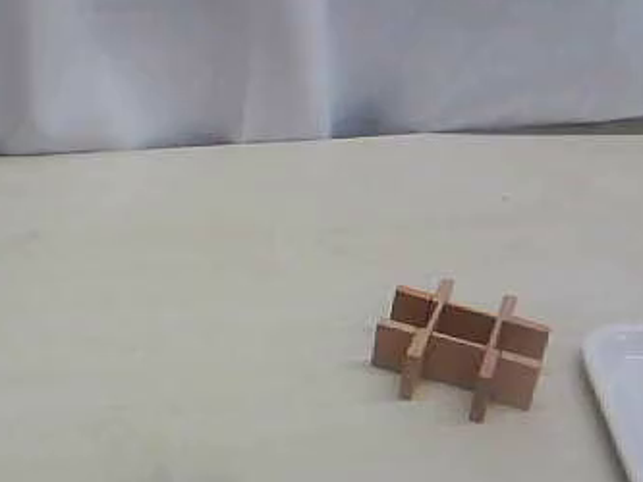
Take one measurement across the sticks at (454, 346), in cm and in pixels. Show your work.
True size ≈ 7.6 cm
Opposite edges: (378, 323), (540, 372)
Size in the image = √((540 − 378)² + (372 − 323)²) = 169 px
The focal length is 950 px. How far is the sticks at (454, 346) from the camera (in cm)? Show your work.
Distance from the camera = focal length × true size / size in the image = 950 × 7.6 / 169 = 42.7 cm
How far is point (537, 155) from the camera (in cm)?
65.7
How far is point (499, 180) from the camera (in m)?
0.624
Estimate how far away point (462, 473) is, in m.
0.389
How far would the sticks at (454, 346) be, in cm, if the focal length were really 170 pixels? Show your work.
Distance from the camera = focal length × true size / size in the image = 170 × 7.6 / 169 = 7.6 cm
